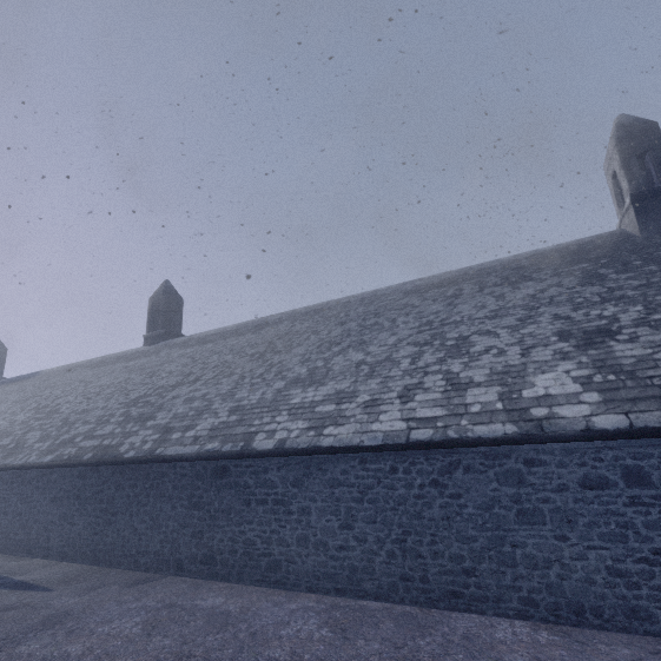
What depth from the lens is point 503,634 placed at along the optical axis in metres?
5.50

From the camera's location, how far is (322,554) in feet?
25.1

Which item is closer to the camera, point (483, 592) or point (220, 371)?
point (483, 592)

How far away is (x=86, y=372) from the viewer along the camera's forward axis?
21.9 metres

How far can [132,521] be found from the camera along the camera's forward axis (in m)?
10.3

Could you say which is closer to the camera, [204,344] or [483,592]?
[483,592]

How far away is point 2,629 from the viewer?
6689 millimetres

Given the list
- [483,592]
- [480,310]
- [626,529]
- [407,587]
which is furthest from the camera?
[480,310]

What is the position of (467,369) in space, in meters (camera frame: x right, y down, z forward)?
(3.14, 0.92, 8.62)

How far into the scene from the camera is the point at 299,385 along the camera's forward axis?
10793mm

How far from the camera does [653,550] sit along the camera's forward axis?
17.8 ft

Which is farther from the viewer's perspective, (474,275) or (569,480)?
(474,275)

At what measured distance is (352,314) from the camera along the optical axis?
14.6 metres

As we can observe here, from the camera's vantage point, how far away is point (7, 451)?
48.0ft

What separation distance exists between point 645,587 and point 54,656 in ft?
29.2

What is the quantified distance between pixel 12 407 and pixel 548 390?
83.4 ft

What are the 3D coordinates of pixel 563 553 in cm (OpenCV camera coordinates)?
(372, 357, 589)

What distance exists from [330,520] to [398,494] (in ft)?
5.29

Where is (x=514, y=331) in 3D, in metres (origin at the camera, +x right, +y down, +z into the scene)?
(4.53, 0.05, 9.27)

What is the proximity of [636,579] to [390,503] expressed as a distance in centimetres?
383

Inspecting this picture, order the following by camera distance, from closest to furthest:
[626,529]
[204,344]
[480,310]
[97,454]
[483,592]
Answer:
[626,529] < [483,592] < [480,310] < [97,454] < [204,344]

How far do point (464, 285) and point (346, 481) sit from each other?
26.7 feet

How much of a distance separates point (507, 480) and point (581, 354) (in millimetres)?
3184
